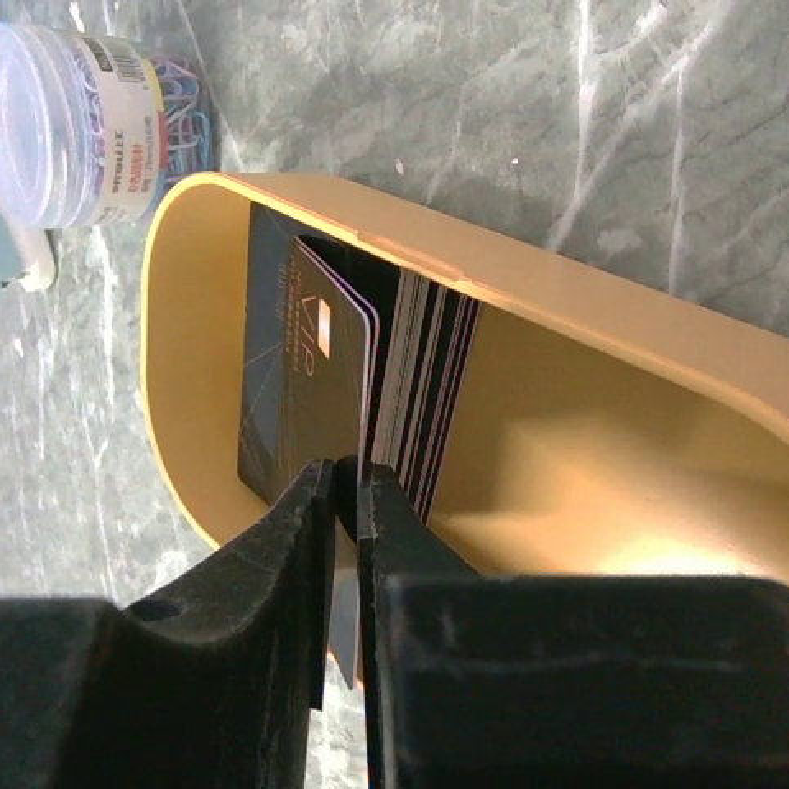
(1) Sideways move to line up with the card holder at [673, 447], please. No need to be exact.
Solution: 0.06 meters right
